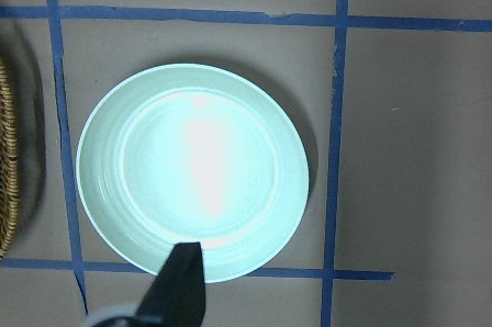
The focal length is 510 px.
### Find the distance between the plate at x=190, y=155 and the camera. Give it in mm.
I'd estimate 451 mm.

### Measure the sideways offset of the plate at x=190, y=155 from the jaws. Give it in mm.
It comes to 131 mm left.

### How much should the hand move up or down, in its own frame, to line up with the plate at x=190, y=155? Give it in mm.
Shift 43 mm down.

